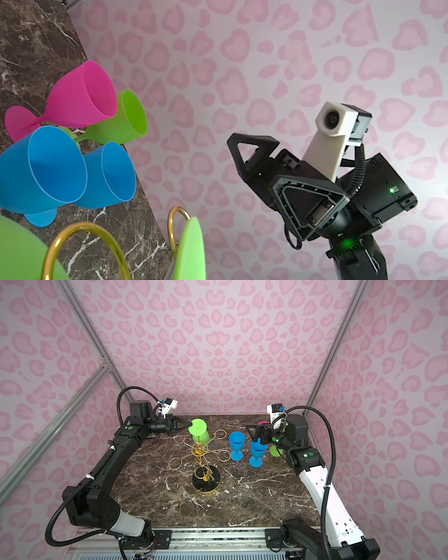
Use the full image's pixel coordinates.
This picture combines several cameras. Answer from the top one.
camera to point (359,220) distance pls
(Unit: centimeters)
44.4 cm.

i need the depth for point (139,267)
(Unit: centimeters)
65.3 cm, roughly.

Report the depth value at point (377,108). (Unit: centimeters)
It's roughly 78.6 cm from the lens.

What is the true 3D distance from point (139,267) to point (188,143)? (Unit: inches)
13.4 in or so.

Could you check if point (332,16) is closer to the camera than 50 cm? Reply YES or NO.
NO.

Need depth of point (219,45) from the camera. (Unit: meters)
Close to 0.781 m.

